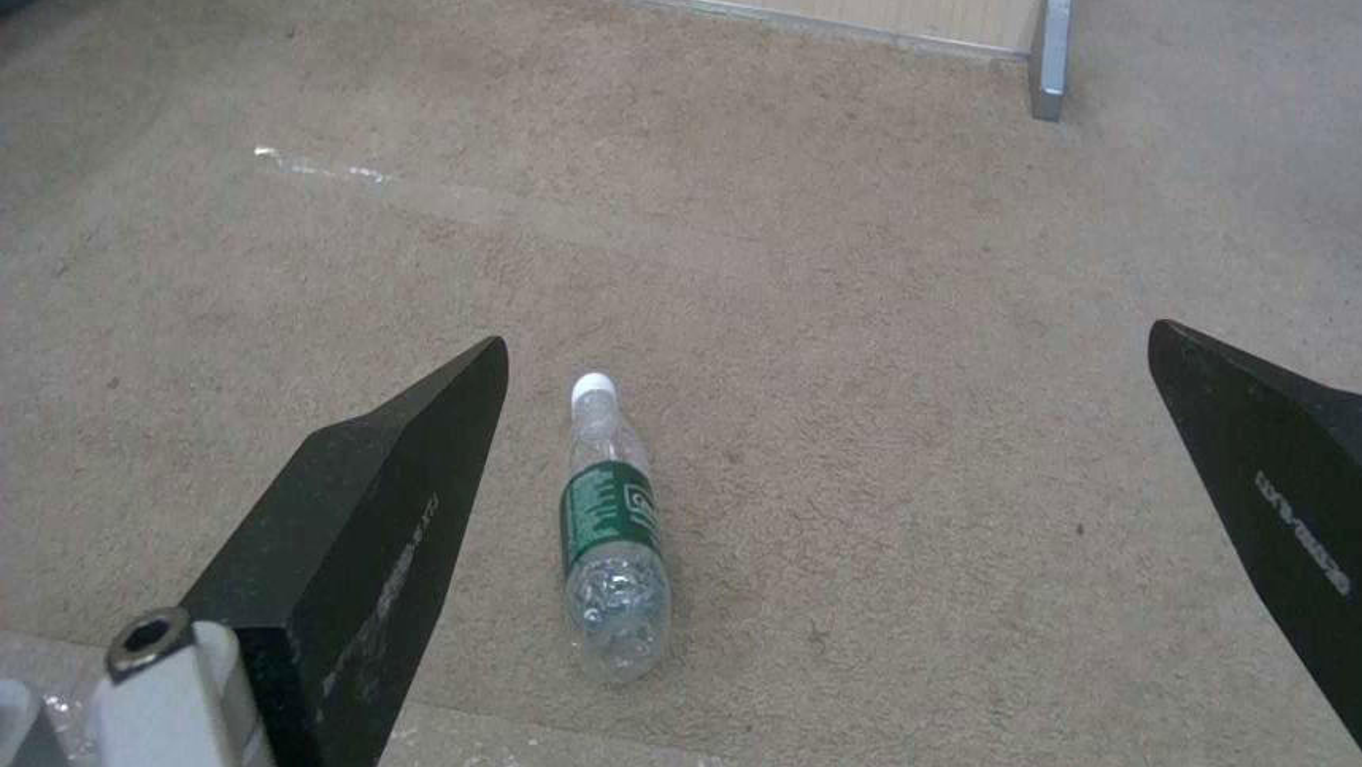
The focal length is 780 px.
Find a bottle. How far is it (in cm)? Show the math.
Location: (615, 529)
Opposite edges: (559, 532), (660, 521)
Size in pixels = √((660 − 559)² + (532 − 521)²) = 102 px
Actual size ≈ 5.9 cm
Depth = focal length × actual size / size in pixels = 780 × 5.9 / 102 = 45.1 cm
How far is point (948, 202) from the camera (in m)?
0.82
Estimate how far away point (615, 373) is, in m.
0.62
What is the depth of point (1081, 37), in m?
1.14
